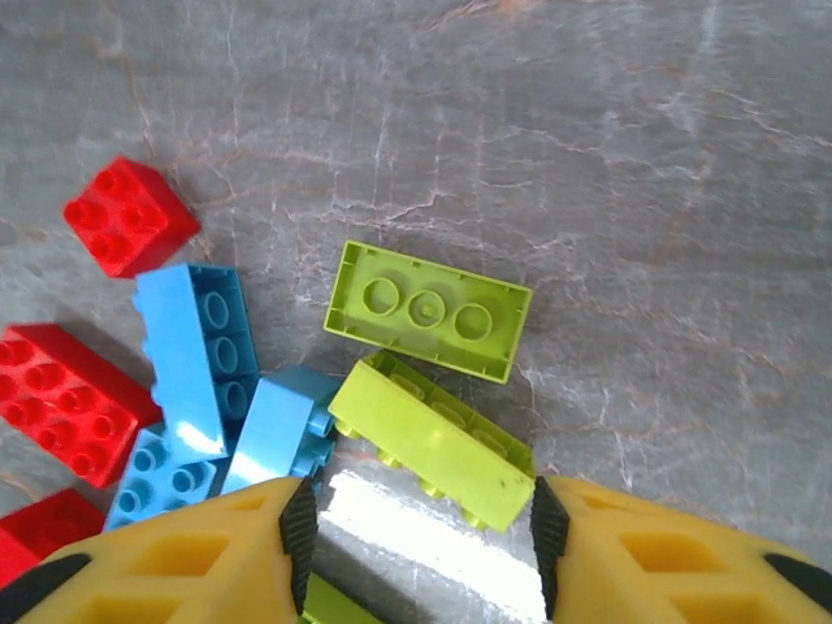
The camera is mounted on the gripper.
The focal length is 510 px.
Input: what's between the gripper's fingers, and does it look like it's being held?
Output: a lime green brick is between the fingertips, but it's hard to tell if they're actually gripping it.
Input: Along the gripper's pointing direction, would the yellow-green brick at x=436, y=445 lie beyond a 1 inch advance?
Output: Yes.
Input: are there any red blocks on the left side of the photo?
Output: yes, there are a few red ones on the left.
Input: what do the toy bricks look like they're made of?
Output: shiny plastic
